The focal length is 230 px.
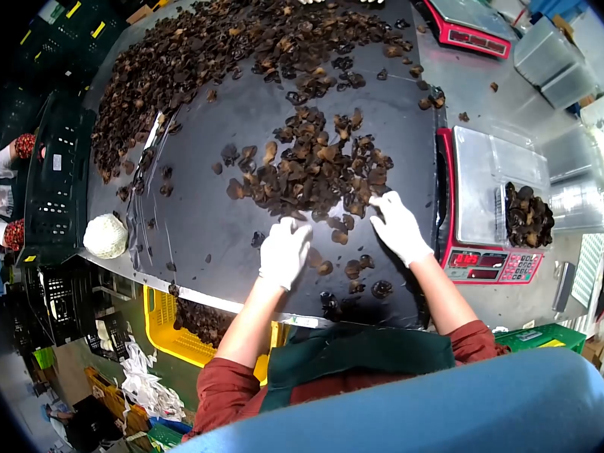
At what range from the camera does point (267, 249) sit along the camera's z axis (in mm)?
407

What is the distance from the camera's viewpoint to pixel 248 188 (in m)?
0.453

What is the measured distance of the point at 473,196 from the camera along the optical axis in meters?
0.321

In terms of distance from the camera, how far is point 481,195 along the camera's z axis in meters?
0.319

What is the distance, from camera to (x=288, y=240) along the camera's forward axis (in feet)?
1.329

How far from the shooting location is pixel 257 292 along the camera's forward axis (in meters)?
0.365

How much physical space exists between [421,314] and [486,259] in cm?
18.1

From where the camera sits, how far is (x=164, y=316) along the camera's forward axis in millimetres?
846

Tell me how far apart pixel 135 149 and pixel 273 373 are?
0.675 meters

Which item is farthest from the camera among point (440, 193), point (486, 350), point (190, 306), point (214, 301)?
point (190, 306)

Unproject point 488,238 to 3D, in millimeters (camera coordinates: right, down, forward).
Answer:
(325, 18, 311)

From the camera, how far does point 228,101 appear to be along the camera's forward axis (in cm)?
49.6

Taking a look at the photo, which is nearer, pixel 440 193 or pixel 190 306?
pixel 440 193

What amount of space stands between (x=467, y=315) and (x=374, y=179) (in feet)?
1.024

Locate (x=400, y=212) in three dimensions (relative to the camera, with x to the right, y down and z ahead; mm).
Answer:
(173, -25, 384)

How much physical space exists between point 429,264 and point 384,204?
13.3 centimetres

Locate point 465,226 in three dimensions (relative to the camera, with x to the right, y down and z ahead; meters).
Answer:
(0.273, -0.002, 0.319)

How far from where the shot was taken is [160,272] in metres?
0.502

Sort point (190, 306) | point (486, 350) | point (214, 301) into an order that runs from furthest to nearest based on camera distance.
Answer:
point (190, 306) → point (214, 301) → point (486, 350)

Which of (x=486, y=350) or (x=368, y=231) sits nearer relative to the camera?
(x=486, y=350)

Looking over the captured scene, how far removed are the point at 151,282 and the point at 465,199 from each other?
728 millimetres

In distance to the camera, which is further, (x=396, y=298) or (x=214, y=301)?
(x=214, y=301)

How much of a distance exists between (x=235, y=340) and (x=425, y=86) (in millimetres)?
677
